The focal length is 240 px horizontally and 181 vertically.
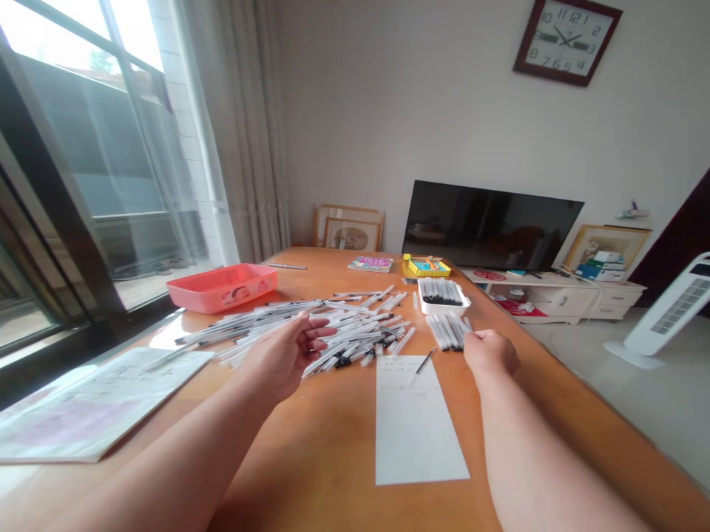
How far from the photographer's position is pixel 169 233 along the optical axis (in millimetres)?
1401

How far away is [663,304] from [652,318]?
15.9cm

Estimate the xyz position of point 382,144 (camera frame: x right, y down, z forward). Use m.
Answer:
(0.197, -1.064, 1.602)

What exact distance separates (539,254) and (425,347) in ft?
9.310

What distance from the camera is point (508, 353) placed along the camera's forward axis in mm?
327

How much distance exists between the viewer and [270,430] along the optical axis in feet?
1.026

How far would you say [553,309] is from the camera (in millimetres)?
1691

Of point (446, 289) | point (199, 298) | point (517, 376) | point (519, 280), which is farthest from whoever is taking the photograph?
point (519, 280)

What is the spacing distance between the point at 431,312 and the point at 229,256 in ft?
3.618

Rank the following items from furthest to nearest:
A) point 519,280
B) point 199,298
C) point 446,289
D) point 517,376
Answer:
1. point 519,280
2. point 446,289
3. point 199,298
4. point 517,376

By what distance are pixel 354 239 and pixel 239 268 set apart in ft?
3.786

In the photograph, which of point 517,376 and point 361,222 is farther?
point 361,222

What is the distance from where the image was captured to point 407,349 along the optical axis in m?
0.442

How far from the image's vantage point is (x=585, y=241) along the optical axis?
1.877 meters

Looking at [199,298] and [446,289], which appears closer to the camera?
[199,298]

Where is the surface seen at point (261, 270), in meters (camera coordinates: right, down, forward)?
(-0.263, 0.021, 0.770)

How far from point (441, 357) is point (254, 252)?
1159 millimetres

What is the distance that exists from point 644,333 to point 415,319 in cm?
209.5

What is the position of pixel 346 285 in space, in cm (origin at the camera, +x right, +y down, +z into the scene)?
(-1.8, 8.6, 78.1)

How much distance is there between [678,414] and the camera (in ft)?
4.106

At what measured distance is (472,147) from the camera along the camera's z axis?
4.929 feet

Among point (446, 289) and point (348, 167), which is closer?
point (446, 289)

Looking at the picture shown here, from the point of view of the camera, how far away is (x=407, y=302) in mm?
657
